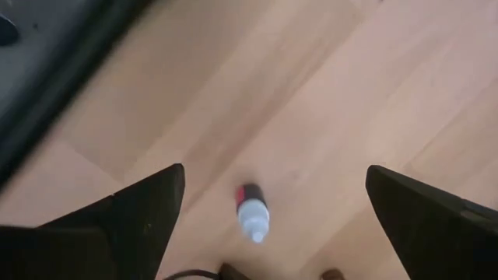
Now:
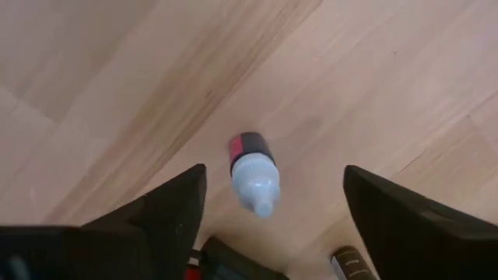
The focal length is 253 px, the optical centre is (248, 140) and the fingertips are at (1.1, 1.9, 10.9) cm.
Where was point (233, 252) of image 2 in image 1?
[239, 274]
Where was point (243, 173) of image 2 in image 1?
[246, 214]
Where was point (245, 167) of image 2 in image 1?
[247, 210]
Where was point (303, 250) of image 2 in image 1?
[298, 272]
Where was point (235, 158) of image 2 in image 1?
[239, 202]
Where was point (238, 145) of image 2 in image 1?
[241, 194]
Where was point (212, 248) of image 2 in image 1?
[225, 272]
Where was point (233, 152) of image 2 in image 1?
[238, 198]
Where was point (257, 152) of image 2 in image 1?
[254, 197]
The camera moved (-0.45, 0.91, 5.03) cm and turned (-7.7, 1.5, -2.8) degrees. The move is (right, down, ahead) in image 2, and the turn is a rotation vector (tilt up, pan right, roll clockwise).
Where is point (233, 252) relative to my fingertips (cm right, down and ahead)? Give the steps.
In image 1: (239, 274)
Lens distortion: small
With the camera's turn undone = (239, 274) rotated by (7.7, -1.5, 2.8) degrees = (228, 233)
Parallax in y = 233 - 252 = -19 px
Pixels from centre = 233 - 140 = 93 px
Depth = (focal length · move down - pixels from centre · move ahead) / parallax = (253 · 0.91 - 93 · 5.03) / (-19) = (230.23 - 467.79) / (-19) = -237.56 / (-19) = 12.5 cm
Right of the camera = (x - centre x) · depth / focal length = (233 - 248) · 12.5 / 253 = -0.7 cm
Down from the camera = (y - centre y) · depth / focal length = (252 - 140) · 12.5 / 253 = 5.5 cm
Offset = (right, down, depth) - fingertips = (-0.7, 5.5, 12.5) - (1.1, 1.9, 10.9) = (-1.8, 3.6, 1.6) cm
Is that point where the fingertips would close? no
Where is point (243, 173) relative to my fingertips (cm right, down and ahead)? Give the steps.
In image 1: (246, 214)
Lens distortion: small
With the camera's turn undone = (246, 214) rotated by (7.7, -1.5, 2.8) degrees = (237, 178)
Parallax in x = 237 - 243 = -6 px, too small to triangulate
Depth by eye ≈ 9.1 cm
Right of the camera = (x - centre x) · depth / focal length = (243 - 248) · 9.1 / 253 = -0.2 cm
Down from the camera = (y - centre y) · depth / focal length = (173 - 140) · 9.1 / 253 = 1.2 cm
Offset = (right, down, depth) - fingertips = (-0.2, 1.2, 9.1) - (1.1, 1.9, 10.9) = (-1.3, -0.7, -1.8) cm
Is that point where the fingertips would close? maybe
